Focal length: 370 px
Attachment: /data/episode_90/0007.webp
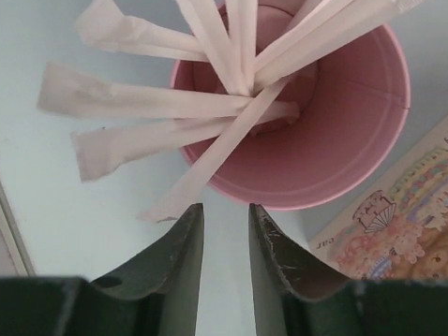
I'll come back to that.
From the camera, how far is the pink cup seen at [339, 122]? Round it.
I'd say 0.22 m.
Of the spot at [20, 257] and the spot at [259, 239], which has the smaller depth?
The spot at [259, 239].
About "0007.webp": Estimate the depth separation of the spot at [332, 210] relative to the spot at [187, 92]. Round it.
0.19 m, approximately.
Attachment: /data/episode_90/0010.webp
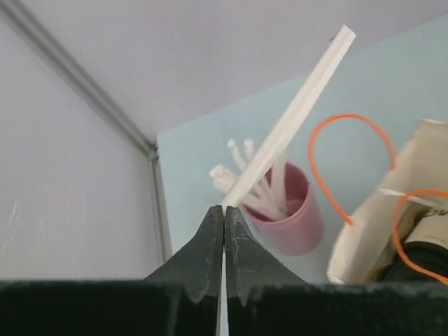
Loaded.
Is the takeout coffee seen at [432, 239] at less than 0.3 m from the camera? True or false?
false
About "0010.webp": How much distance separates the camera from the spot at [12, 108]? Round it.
Its depth is about 0.53 m.
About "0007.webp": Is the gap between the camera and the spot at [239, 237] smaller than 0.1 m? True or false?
false
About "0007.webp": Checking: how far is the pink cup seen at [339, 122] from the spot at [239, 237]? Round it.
approx 0.17 m
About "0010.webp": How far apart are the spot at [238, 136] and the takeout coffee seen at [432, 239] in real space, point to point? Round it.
Estimated: 0.45 m.
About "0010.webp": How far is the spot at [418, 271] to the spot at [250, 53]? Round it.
Just about 0.53 m.
